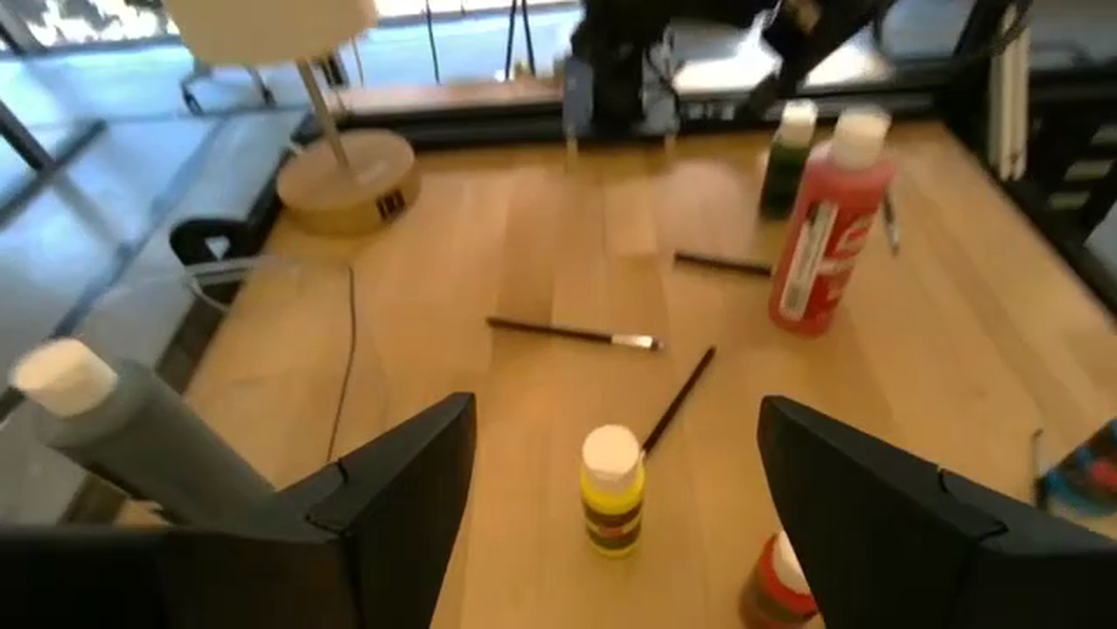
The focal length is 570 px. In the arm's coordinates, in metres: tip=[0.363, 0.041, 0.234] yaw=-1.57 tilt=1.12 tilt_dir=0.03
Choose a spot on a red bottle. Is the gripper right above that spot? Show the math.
Red bottle: pixel (847, 175)
Where the gripper would land: below the picture
Gap right in the picture: about 0.153 m
Gap up in the picture: about 0.236 m
Picture right, in the arm's axes = (cos(yaw), sin(yaw)) = (cos(-1.57), sin(-1.57)) = (0.001, -1.000)
Picture up, in the arm's axes = (-sin(yaw), cos(yaw)) = (1.000, 0.001)
Move = gap right * picture right + gap up * picture up = 0.153 * (0.001, -1.000) + 0.236 * (1.000, 0.001) = (0.236, -0.153) m
New position = tip + move = (0.363, 0.041) + (0.236, -0.153) = (0.599, -0.112) m
Length of the move = sqrt(0.236^2 + (-0.153)^2) = 0.281 m
Lined up (within 0.02 m)? 0.281 >= 0.02, so no
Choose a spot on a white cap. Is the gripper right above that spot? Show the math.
White cap: pixel (67, 381)
Where the gripper would land: below the picture
Gap right in the picture: about -0.229 m
Gap up in the picture: about 0.085 m
Picture right, in the arm's axes = (cos(yaw), sin(yaw)) = (cos(-1.57), sin(-1.57)) = (0.001, -1.000)
Picture up, in the arm's axes = (-sin(yaw), cos(yaw)) = (1.000, 0.001)
Move = gap right * picture right + gap up * picture up = -0.229 * (0.001, -1.000) + 0.085 * (1.000, 0.001) = (0.085, 0.229) m
New position = tip + move = (0.363, 0.041) + (0.085, 0.229) = (0.448, 0.270) m
Length of the move = sqrt(0.085^2 + 0.229^2) = 0.244 m
Lined up (within 0.02 m)? 0.244 >= 0.02, so no
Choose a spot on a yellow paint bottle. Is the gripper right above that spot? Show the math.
Yellow paint bottle: pixel (611, 453)
Where the gripper would land: below the picture
Gap right in the picture: about 0.002 m
Gap up in the picture: about 0.079 m
Picture right, in the arm's axes = (cos(yaw), sin(yaw)) = (cos(-1.57), sin(-1.57)) = (0.001, -1.000)
Picture up, in the arm's axes = (-sin(yaw), cos(yaw)) = (1.000, 0.001)
Move = gap right * picture right + gap up * picture up = 0.002 * (0.001, -1.000) + 0.079 * (1.000, 0.001) = (0.079, -0.002) m
New position = tip + move = (0.363, 0.041) + (0.079, -0.002) = (0.442, 0.039) m
Length of the move = sqrt(0.079^2 + (-0.002)^2) = 0.079 m
Lined up (within 0.02 m)? 0.079 >= 0.02, so no
